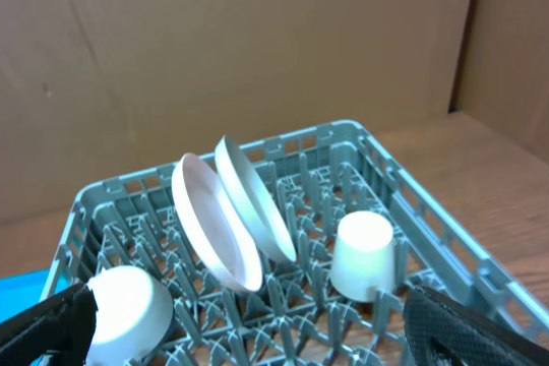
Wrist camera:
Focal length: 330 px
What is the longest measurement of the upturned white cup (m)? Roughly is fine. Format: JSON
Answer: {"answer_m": 0.11}
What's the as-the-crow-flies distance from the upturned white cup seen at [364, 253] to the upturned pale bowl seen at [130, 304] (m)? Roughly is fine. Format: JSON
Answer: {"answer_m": 0.26}
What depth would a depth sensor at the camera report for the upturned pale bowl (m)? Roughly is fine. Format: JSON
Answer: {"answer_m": 0.36}
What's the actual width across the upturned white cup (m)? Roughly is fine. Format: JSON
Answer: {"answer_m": 0.07}
